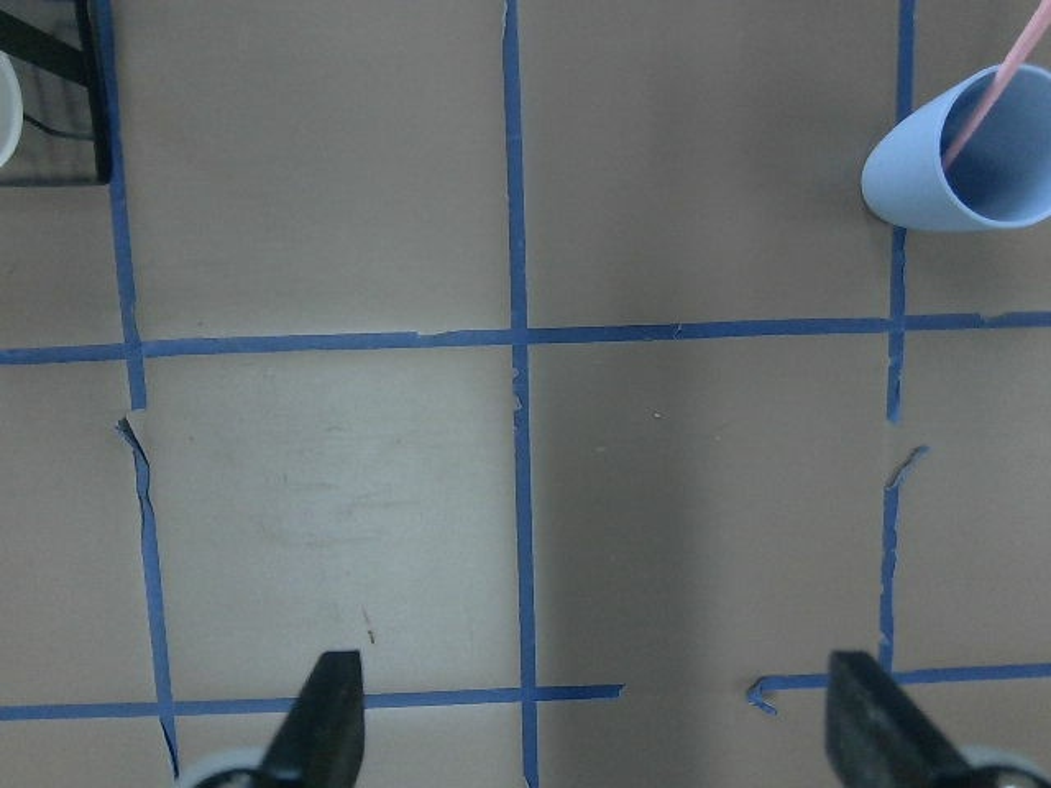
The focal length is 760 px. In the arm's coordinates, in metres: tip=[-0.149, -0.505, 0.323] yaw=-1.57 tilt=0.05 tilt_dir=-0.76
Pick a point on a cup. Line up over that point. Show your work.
Cup: pixel (994, 187)
Going straight down, the gripper lands at: (535, 447)
Error right in the picture: about 0.262 m
Error up in the picture: about 0.152 m
Picture right, in the arm's axes = (cos(yaw), sin(yaw)) = (cos(-1.57), sin(-1.57)) = (0.001, -1.000)
Picture up, in the arm's axes = (-sin(yaw), cos(yaw)) = (1.000, 0.001)
Move = error right * picture right + error up * picture up = 0.262 * (0.001, -1.000) + 0.152 * (1.000, 0.001) = (0.152, -0.262) m
Target = tip + move = (-0.149, -0.505) + (0.152, -0.262) = (0.003, -0.767) m
Distance to move = sqrt(0.152^2 + (-0.262)^2) = 0.303 m
Lined up to begin with (within 0.02 m)? 0.303 >= 0.02, so no
